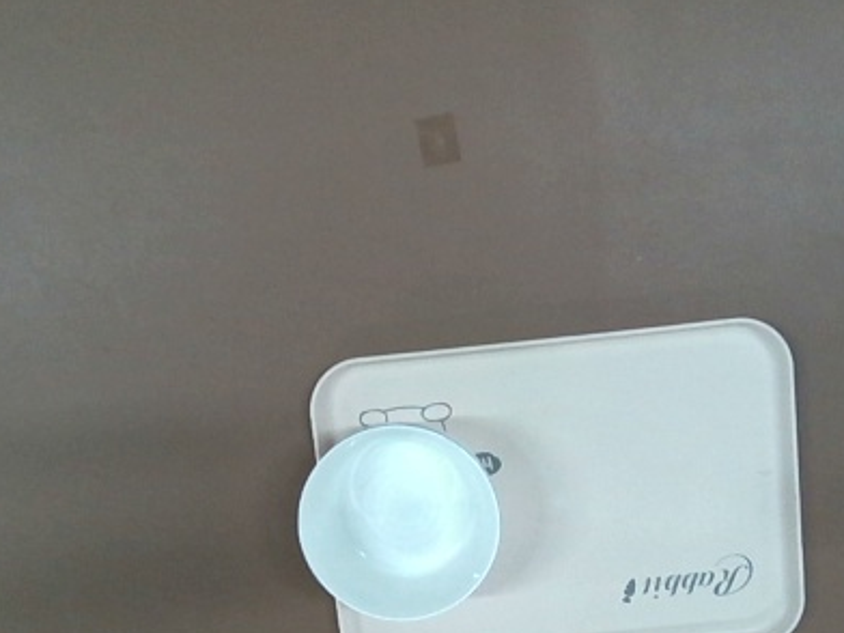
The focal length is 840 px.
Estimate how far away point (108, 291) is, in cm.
53.0
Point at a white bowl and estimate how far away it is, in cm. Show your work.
Location: (397, 507)
Opposite edges: (300, 522), (498, 522)
Span in the image = 498 - 300 = 198 px
Physical span: about 11.8 cm
Distance from the camera = focal length * physical span / span in the image = 840 * 11.8 / 198 = 50.1 cm
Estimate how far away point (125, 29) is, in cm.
50.6
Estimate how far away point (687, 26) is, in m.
0.499
